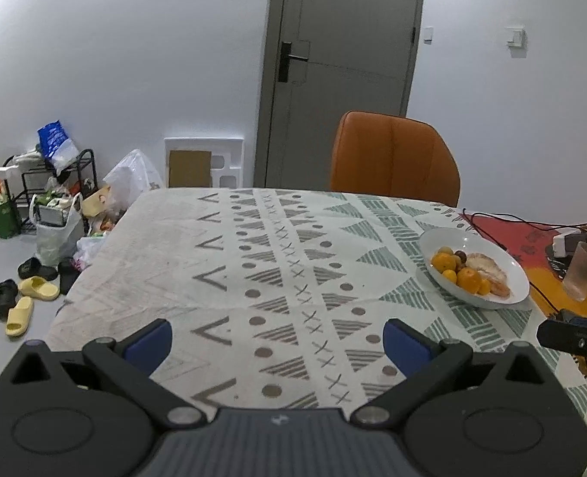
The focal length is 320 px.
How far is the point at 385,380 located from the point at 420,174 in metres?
0.841

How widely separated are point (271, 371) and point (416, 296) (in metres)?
0.233

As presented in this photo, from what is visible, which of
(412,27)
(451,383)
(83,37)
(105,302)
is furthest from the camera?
(412,27)

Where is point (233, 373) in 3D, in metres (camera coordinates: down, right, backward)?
(0.129, -0.056, -0.283)

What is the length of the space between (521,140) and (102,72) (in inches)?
81.93

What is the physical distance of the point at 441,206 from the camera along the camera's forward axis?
724 millimetres

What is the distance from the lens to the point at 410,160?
3.192ft

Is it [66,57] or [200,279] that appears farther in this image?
[66,57]

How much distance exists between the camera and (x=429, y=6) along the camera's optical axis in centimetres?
138.4

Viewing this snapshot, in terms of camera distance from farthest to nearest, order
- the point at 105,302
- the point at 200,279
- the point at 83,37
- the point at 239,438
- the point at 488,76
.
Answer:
the point at 83,37, the point at 488,76, the point at 200,279, the point at 105,302, the point at 239,438

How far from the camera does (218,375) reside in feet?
0.910

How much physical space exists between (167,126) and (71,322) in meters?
1.620

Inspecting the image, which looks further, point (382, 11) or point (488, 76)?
point (382, 11)

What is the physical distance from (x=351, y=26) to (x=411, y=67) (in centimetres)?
43.9

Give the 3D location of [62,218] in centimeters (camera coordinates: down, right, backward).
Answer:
(-11.0, -119.8, -136.0)

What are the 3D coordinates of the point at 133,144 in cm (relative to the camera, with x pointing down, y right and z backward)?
(-56.0, -93.1, -166.3)

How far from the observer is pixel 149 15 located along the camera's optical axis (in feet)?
4.289

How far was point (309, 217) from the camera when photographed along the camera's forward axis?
576 millimetres

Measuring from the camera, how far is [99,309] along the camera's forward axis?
31.9 cm

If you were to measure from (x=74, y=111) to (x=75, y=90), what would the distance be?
5.20 inches

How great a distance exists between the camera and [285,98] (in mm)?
1689

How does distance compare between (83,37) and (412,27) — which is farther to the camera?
(412,27)

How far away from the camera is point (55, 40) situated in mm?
1219
